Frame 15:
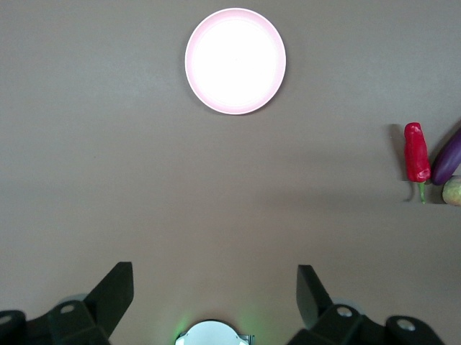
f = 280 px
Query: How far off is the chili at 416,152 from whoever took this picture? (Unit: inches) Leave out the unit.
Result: 22.0
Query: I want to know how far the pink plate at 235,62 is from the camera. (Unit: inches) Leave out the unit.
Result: 22.1
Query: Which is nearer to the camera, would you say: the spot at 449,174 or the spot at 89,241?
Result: spot at 449,174
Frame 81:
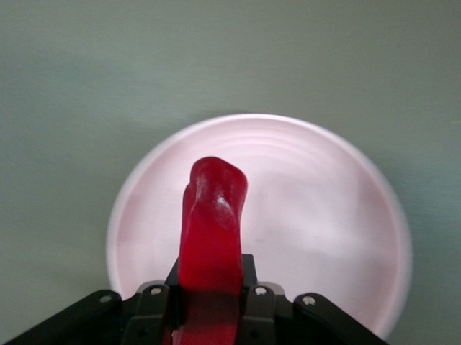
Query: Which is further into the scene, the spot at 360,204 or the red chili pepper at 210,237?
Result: spot at 360,204
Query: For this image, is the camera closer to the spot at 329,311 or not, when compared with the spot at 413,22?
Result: yes
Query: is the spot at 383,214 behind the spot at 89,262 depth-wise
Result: no
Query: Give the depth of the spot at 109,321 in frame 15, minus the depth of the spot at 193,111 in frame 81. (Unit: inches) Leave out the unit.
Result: -3.2
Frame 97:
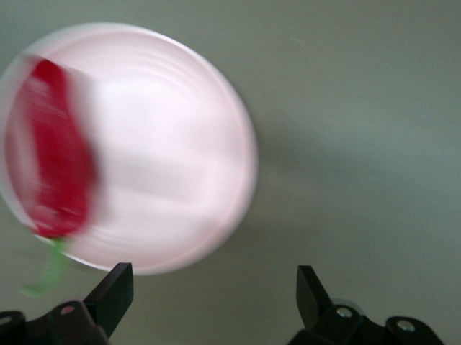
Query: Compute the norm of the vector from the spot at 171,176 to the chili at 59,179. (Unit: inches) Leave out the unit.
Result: 3.3
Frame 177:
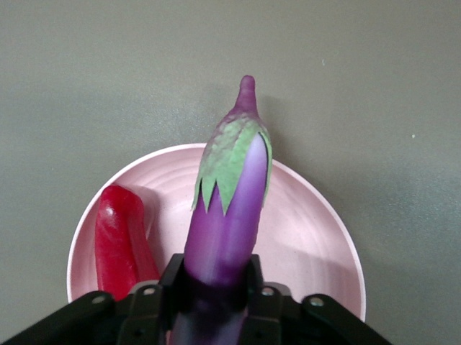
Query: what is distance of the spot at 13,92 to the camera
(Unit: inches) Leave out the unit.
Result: 8.9
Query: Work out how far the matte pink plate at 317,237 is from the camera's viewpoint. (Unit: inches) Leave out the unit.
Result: 7.3
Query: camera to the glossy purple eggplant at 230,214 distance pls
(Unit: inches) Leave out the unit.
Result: 4.9
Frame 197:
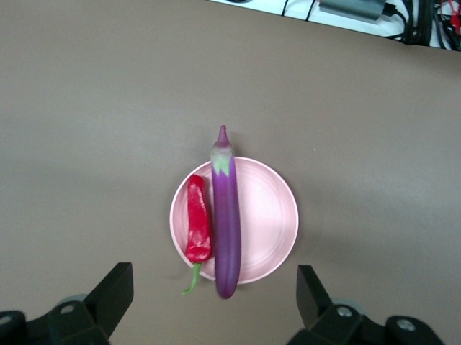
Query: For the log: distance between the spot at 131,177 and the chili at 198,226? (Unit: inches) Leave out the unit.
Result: 5.7
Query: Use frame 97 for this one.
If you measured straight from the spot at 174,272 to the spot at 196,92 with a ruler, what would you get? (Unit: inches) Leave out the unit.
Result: 6.9
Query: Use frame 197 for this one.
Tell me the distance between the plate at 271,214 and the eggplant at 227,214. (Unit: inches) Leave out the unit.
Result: 3.6
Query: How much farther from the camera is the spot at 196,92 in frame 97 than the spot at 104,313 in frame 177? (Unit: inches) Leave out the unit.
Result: 4.9
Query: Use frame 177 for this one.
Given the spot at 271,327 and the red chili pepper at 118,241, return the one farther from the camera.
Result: red chili pepper at 118,241
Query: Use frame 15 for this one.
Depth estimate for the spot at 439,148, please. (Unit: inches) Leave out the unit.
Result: 23.5
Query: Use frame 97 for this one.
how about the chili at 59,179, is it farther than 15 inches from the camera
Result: no
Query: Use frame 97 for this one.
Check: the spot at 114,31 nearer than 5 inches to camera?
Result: no
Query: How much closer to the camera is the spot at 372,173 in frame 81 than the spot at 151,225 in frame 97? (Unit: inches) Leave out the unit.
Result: 2.6
